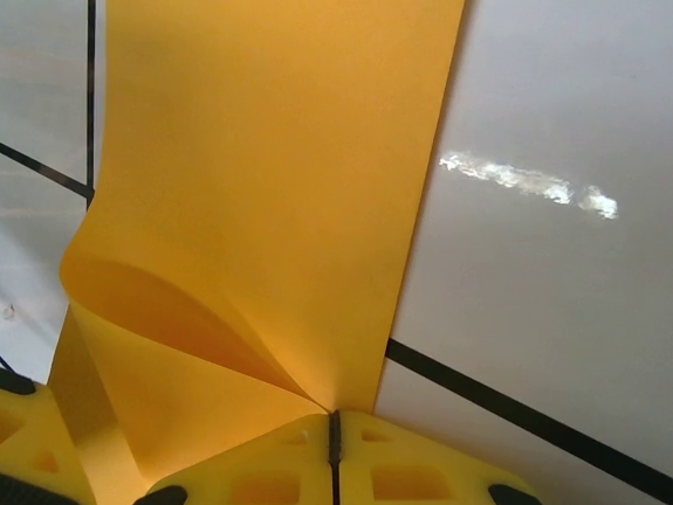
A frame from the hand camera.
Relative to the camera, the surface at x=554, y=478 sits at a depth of 7.0 cm.
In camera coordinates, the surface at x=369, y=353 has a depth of 8.7 cm.
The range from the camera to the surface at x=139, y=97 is 11.5 cm.
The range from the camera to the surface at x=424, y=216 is 7.6 cm.
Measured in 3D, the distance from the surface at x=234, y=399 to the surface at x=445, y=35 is 8.7 cm.
